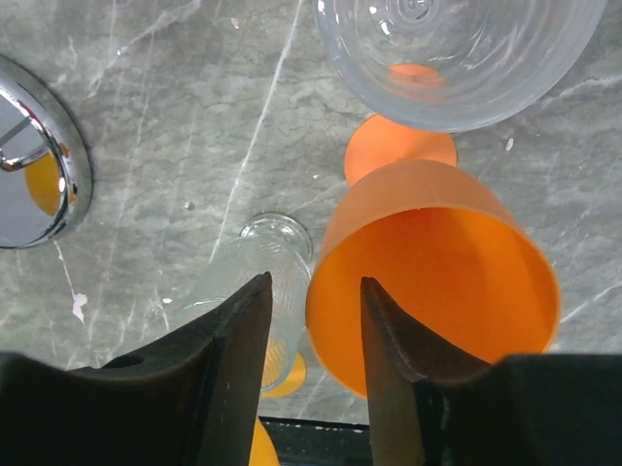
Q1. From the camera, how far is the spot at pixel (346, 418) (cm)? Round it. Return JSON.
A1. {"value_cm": 40}

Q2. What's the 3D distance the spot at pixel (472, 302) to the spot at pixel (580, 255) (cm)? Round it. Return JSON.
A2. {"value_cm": 18}

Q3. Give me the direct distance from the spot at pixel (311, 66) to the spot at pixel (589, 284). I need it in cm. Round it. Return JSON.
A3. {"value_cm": 26}

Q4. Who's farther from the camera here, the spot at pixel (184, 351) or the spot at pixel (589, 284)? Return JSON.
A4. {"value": "spot at pixel (589, 284)"}

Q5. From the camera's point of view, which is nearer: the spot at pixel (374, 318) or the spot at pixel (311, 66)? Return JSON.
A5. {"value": "spot at pixel (374, 318)"}

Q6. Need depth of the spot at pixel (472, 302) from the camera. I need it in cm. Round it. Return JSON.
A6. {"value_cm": 18}

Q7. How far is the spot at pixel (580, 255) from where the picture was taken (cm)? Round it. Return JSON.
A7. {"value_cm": 30}

